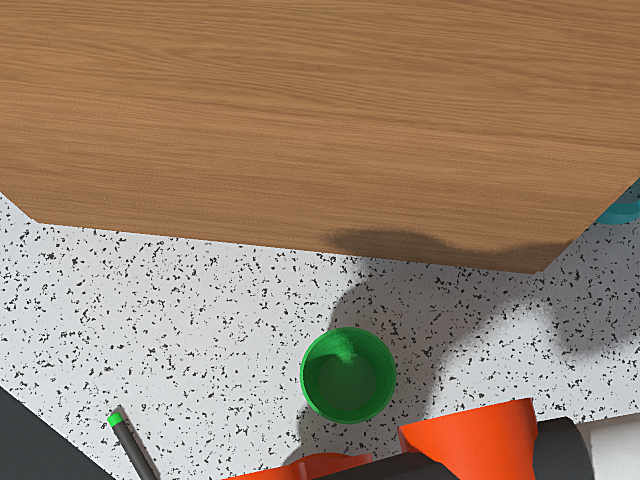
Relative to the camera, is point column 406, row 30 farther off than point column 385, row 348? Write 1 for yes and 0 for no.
0
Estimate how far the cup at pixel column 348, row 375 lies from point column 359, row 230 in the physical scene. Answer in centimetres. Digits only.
17.3
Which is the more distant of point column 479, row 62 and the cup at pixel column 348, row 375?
cup at pixel column 348, row 375
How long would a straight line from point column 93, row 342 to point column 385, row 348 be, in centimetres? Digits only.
28.8
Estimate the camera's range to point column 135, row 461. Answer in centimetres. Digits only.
122.3
